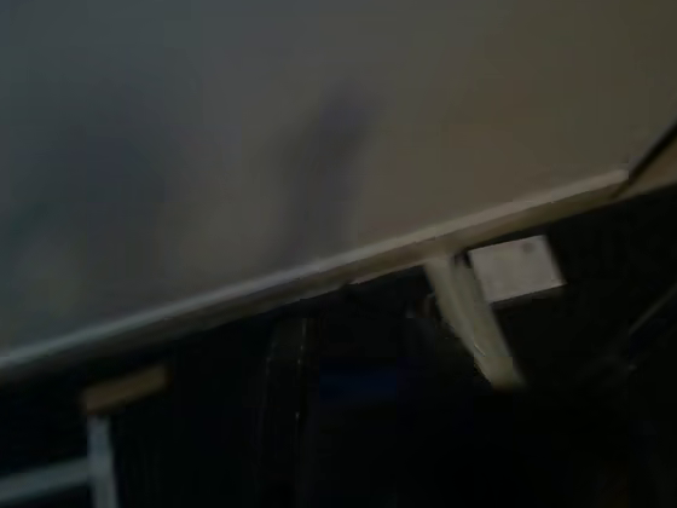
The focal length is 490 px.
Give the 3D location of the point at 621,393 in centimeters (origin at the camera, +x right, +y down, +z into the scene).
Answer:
(35.9, 17.8, 63.0)

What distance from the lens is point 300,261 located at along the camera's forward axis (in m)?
0.60

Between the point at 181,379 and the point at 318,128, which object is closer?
the point at 318,128

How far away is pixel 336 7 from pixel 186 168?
0.17m

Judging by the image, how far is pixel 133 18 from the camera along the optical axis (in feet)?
0.81

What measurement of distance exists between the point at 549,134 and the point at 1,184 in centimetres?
47.4

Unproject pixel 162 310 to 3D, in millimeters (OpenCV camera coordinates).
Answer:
(-221, 71, 610)

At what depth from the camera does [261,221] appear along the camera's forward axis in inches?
18.95

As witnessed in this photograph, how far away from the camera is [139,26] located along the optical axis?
0.822 feet

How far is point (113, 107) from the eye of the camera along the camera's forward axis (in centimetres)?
29.3

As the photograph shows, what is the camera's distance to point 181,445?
63.0 cm

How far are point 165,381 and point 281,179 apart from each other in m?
0.38

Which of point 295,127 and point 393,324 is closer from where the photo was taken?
point 295,127

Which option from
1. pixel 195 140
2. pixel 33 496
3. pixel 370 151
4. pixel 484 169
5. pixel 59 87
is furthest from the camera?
pixel 33 496

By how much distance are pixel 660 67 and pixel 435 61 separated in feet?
0.77

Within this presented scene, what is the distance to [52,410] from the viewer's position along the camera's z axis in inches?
25.21

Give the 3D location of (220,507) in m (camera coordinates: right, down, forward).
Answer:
(-0.148, 0.318, 0.606)

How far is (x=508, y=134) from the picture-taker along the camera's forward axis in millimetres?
468

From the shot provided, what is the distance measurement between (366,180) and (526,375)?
355 millimetres

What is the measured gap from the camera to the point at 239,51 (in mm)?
286

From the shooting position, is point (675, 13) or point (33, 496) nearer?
point (675, 13)

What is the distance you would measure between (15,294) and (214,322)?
257mm

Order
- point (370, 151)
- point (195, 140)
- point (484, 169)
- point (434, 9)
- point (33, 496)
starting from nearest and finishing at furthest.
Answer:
point (434, 9)
point (195, 140)
point (370, 151)
point (484, 169)
point (33, 496)
